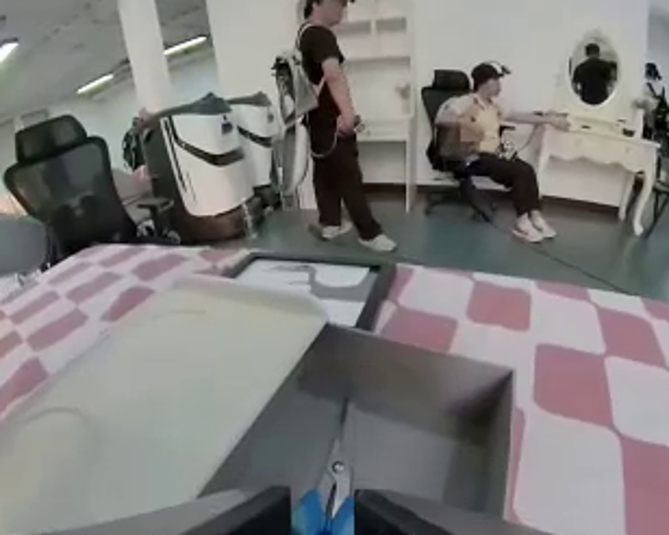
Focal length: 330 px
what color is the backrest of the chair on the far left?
The backrest is black.
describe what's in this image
A wrist-camera view of a gripper over an open grey box with a blue-handled tool in it, on a checkered tablecloth, with two people in the room behind.
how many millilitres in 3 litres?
3000 ml
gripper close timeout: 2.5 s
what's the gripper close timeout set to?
The gripper close timeout is 2.5 s.
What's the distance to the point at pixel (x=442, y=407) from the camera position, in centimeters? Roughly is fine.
20 centimetres
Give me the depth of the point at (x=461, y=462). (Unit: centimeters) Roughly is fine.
17 centimetres
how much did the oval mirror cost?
Can't tell from a photo.
